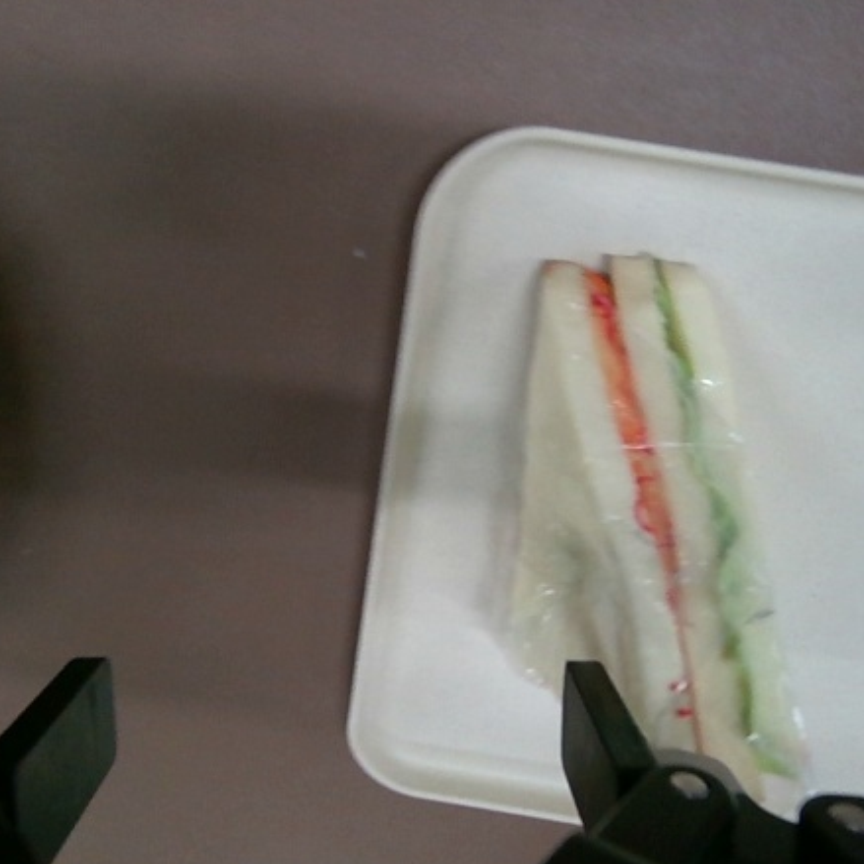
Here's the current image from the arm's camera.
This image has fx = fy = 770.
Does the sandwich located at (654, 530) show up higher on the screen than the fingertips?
yes

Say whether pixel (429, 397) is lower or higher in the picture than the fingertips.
higher

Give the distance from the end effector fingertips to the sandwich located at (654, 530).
0.095 m

